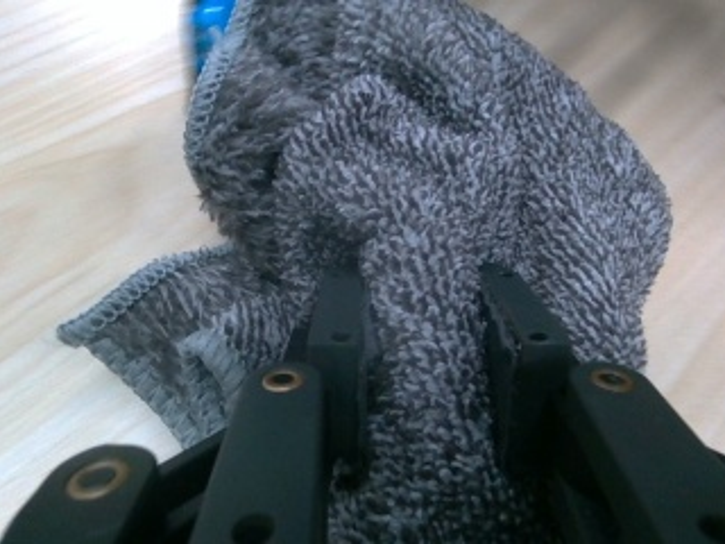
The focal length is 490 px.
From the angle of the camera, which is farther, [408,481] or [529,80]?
[529,80]

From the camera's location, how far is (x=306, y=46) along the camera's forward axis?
9.7cm

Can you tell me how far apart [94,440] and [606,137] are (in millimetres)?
139

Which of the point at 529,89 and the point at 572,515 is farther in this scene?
the point at 529,89

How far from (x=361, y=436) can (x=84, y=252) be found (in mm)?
95

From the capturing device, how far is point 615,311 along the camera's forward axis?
93 mm

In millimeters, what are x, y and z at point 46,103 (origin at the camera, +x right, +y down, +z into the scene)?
(-92, -49, 144)

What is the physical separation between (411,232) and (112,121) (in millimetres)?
106

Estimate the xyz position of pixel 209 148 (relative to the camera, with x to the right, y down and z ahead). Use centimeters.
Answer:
(-3.0, -2.4, 9.5)

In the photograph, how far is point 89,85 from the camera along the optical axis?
148mm

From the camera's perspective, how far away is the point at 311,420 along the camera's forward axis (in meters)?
0.062

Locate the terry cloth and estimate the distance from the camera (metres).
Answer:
(433, 205), 0.091 metres

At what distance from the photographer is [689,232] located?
0.507ft

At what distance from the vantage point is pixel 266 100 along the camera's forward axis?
9.5cm

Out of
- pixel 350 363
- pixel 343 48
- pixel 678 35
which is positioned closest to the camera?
pixel 350 363

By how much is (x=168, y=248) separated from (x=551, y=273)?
9.7 centimetres

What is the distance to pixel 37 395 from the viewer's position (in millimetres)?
115

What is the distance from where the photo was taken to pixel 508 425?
0.074 meters
